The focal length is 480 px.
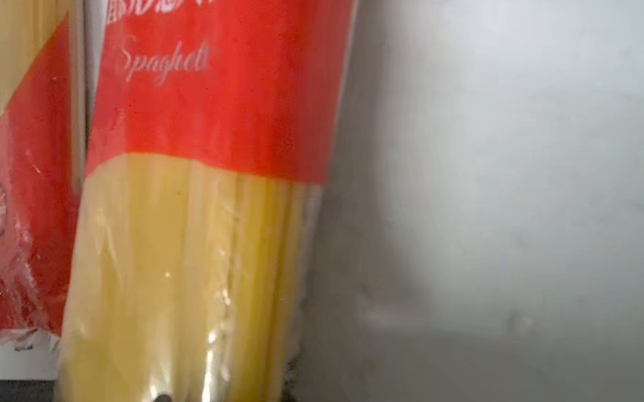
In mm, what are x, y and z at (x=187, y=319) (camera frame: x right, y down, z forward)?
(-25, 20, 86)

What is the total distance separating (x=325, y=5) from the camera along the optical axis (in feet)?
0.266

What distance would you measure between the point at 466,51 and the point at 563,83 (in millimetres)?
16

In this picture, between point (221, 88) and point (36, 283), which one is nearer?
point (221, 88)

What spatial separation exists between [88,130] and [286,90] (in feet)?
0.410

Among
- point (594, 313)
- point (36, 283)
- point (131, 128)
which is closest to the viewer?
point (594, 313)

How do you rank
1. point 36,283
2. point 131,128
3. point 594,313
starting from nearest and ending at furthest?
point 594,313 < point 131,128 < point 36,283

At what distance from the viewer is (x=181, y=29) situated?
0.091 metres

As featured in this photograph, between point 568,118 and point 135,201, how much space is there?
8.0cm

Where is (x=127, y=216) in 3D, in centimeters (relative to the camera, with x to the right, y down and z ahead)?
(-4.4, 0.3, 10.1)

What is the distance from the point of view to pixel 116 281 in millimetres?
102

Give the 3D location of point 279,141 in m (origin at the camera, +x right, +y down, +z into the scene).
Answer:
(-0.008, -0.010, 0.080)

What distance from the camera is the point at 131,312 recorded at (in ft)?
0.320

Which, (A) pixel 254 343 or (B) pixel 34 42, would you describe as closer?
(A) pixel 254 343

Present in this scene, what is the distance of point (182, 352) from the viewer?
87 millimetres

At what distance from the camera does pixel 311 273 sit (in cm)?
10.8

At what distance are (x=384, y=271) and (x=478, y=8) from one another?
4.8 cm

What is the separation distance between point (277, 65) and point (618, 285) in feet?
0.188

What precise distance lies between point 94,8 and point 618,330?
186 millimetres

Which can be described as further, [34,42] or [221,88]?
[34,42]

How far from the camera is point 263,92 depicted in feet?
0.261

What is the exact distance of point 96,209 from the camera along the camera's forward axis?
111mm

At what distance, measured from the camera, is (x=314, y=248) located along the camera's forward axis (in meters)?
0.108
